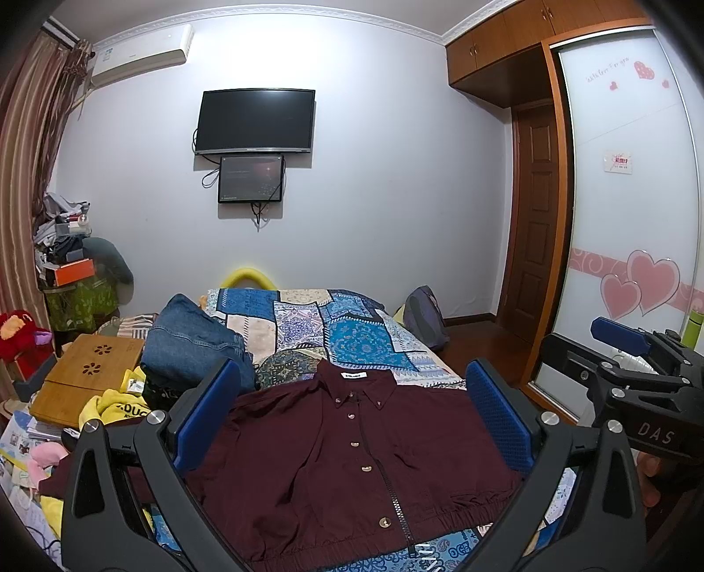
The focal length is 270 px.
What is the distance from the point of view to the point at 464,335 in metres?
2.03

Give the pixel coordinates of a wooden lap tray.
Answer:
[88,378]

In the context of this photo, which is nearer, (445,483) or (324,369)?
(445,483)

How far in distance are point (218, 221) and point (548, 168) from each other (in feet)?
7.72

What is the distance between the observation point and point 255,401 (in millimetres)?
448

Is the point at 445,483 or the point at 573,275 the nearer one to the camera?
the point at 445,483

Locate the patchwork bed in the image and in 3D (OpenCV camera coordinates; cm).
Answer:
(352, 334), at (-0.1, 15.3, 82.7)

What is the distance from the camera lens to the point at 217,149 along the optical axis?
1.28 metres

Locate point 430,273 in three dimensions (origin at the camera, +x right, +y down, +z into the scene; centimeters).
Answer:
(58.3, -8.5, 198.4)

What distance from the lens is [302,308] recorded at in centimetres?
97.6

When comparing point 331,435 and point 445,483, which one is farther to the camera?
point 331,435

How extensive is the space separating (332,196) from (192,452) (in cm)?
167.2

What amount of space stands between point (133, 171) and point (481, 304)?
9.520ft

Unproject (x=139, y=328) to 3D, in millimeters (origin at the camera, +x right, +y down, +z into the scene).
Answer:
(-904, 185, 870)

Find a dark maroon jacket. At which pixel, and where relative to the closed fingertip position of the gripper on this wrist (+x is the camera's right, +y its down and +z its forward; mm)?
(352, 457), offset (0, 206, 192)

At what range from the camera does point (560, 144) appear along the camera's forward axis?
0.85m

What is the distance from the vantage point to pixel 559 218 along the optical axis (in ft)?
3.13

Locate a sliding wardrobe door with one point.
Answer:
(624, 211)

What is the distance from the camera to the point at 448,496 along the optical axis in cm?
23.7

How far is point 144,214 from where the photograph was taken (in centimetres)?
127.3

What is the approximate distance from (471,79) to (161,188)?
223.2 cm
